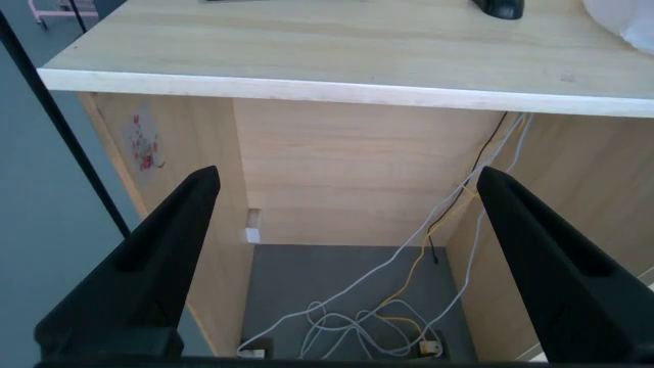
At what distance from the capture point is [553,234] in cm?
10.1

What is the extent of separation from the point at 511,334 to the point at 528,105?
84.3 centimetres

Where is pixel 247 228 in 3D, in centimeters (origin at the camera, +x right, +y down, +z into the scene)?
(-26.2, 11.0, 111.4)

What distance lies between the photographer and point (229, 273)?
913 millimetres

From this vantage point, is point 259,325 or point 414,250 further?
point 414,250

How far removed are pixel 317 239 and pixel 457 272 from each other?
51.7cm

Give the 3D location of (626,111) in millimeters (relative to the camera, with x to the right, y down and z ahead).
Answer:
(273, -77, 320)

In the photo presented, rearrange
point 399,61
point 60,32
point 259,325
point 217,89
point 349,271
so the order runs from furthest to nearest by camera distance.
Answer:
1. point 60,32
2. point 349,271
3. point 259,325
4. point 399,61
5. point 217,89

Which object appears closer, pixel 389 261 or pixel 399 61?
pixel 399 61

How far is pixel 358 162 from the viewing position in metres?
1.02

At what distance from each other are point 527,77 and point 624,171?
0.47 m

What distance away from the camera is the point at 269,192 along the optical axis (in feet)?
3.60

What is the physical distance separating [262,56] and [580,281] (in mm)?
308

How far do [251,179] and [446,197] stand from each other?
0.63m

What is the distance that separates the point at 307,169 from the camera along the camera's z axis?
103.2 centimetres

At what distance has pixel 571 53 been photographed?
379 millimetres

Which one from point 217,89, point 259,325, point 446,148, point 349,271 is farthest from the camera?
point 349,271

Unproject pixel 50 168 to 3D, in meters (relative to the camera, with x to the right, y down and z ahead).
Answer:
(-1.337, -0.130, 1.649)

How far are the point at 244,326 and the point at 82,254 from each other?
78.8cm

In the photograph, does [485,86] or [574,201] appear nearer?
[485,86]

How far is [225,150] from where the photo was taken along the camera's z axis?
80.1 centimetres

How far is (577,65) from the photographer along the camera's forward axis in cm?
35.7

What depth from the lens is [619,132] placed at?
25.40 inches
